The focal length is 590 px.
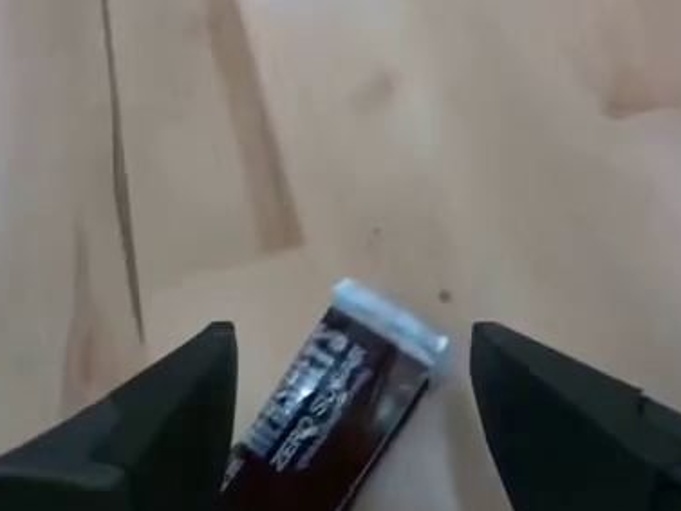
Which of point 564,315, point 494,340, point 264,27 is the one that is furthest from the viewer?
point 264,27

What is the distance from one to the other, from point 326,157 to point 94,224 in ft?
0.214

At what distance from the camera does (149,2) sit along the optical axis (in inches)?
7.62

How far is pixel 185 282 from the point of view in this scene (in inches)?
5.69

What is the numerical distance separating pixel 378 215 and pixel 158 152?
0.066 meters

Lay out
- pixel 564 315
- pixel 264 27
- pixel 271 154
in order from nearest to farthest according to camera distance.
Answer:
pixel 564 315 < pixel 271 154 < pixel 264 27

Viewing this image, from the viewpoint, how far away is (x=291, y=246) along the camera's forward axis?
148 millimetres

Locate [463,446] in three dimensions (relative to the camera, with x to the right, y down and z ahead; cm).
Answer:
(2.5, 4.0, 12.4)

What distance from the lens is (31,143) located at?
168mm

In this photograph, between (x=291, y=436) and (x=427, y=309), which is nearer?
(x=291, y=436)

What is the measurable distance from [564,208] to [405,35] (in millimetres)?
73

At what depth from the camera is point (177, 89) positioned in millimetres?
174

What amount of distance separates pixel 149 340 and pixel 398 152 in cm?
8.1

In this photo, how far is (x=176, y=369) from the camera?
82mm

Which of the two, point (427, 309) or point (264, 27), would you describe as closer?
point (427, 309)

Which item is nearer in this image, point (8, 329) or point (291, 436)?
point (291, 436)

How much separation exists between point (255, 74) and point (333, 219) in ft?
0.187

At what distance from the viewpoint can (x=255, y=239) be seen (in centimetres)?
14.9

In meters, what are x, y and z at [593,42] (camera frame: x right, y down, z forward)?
(0.073, -0.062, 0.173)

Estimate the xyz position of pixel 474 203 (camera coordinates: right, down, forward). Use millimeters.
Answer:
(34, -13, 151)

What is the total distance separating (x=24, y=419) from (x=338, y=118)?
0.111 m

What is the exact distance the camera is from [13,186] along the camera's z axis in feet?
0.529

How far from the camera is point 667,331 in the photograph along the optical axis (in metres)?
0.133
